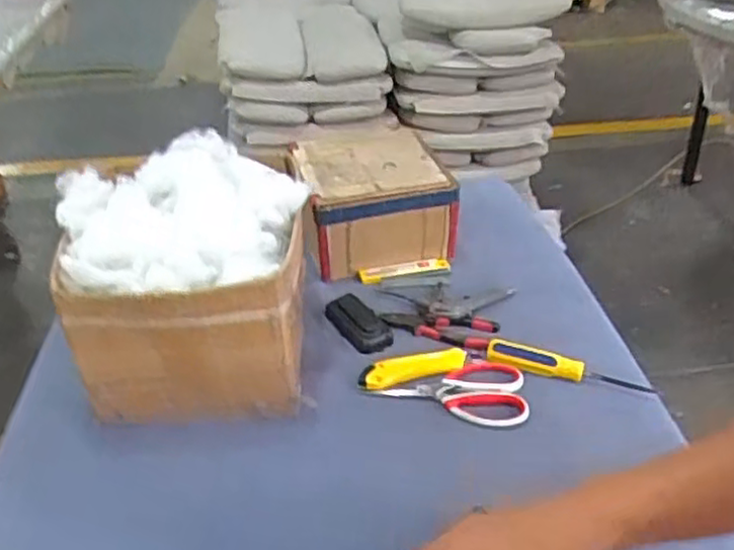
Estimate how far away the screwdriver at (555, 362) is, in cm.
85.2
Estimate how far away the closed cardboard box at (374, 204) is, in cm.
109.8
